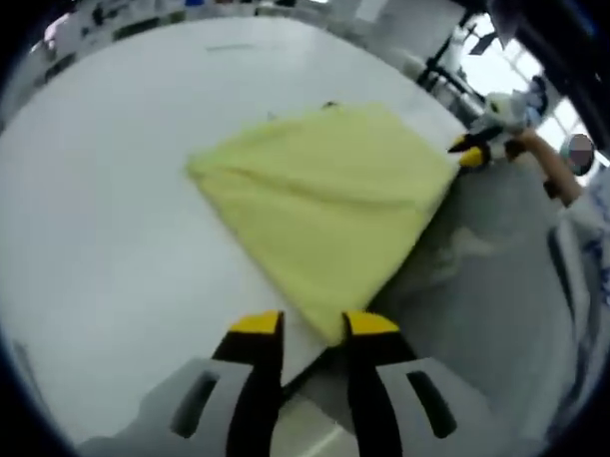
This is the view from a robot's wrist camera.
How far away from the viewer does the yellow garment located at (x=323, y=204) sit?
Estimated at 19.6 cm.
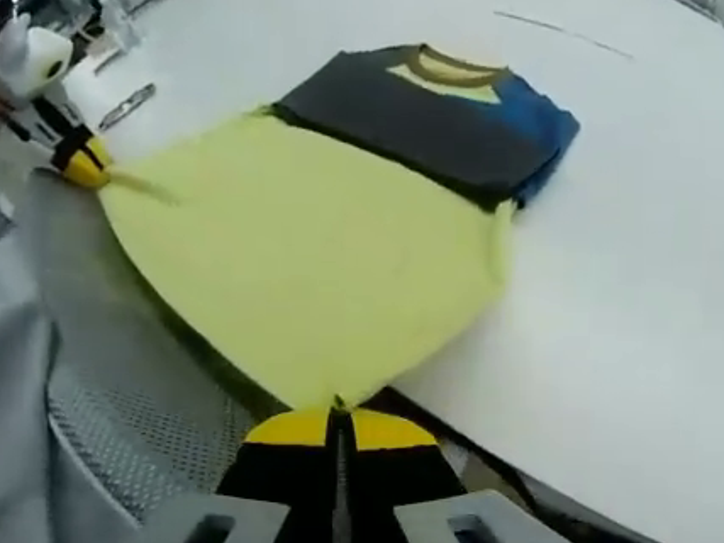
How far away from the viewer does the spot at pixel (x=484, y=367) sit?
Estimated at 23.0 cm.
